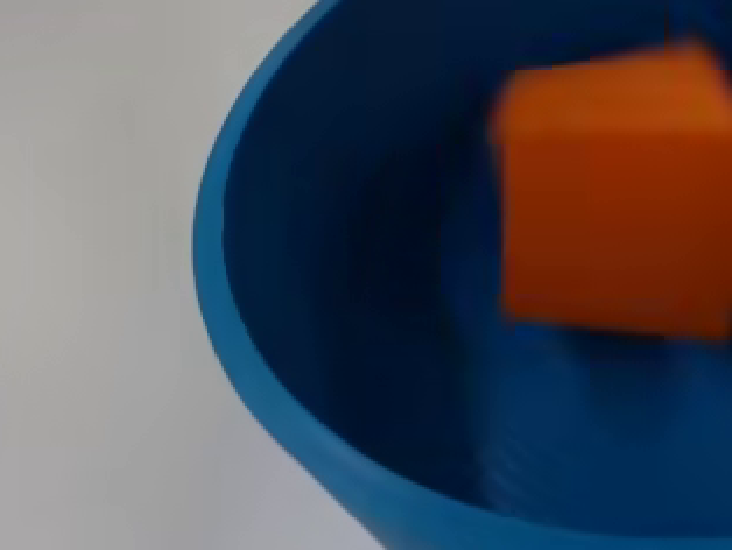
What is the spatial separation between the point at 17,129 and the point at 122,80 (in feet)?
0.207

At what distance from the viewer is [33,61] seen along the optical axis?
0.424 meters

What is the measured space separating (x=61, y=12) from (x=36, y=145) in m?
0.128

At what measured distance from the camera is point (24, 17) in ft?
1.514

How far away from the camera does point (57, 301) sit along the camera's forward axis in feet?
0.984

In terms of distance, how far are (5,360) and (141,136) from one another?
123 mm

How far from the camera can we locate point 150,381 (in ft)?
0.869

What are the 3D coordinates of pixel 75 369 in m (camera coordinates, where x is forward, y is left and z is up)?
(0.277, 0.113, -0.037)

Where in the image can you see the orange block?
(609,194)

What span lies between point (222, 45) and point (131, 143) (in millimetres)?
72

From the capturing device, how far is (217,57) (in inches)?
14.39

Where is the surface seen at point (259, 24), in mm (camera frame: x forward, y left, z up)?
(372, 55, 131)

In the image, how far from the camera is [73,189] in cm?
34.0

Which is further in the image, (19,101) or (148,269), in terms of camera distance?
(19,101)

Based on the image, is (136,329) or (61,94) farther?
(61,94)

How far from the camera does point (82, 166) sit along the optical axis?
0.348 meters

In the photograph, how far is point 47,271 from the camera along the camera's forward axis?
1.021ft
